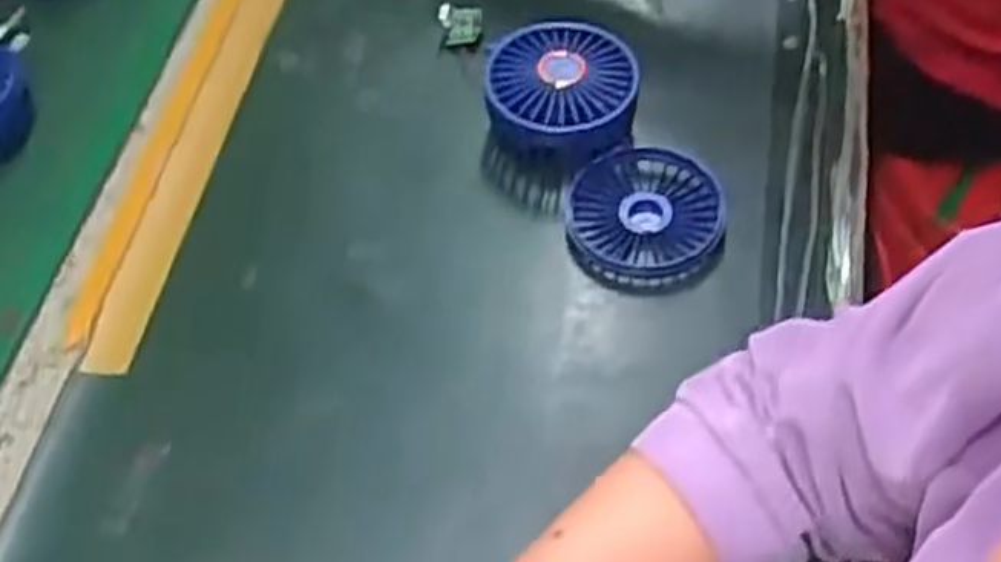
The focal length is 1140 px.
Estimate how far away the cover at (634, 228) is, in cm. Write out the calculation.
Endpoints: (564, 218), (725, 218)
Actual size ≈ 8.9 cm
Size in the image = 725 - 564 = 161 px
Depth = focal length · actual size / size in the image = 1140 · 8.9 / 161 = 63.0 cm
